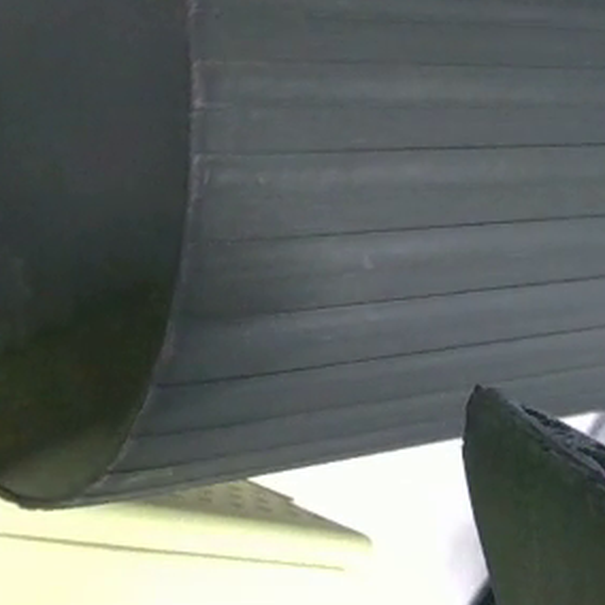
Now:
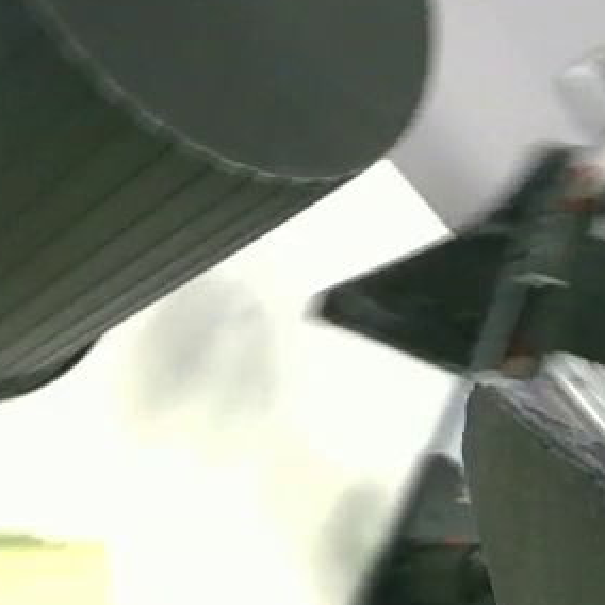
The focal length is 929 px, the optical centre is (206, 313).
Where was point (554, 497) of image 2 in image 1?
on the gripper
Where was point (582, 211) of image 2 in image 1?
out of view
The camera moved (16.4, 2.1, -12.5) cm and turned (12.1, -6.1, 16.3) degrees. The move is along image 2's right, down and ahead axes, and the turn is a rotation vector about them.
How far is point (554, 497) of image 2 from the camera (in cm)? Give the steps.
Match in image 1: it moves with the camera, so can't triangulate
Estimated depth ≈ 11.1 cm
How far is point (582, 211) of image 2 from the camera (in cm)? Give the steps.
Match in image 1: out of view, so can't triangulate
Estimated depth ≈ 36.0 cm
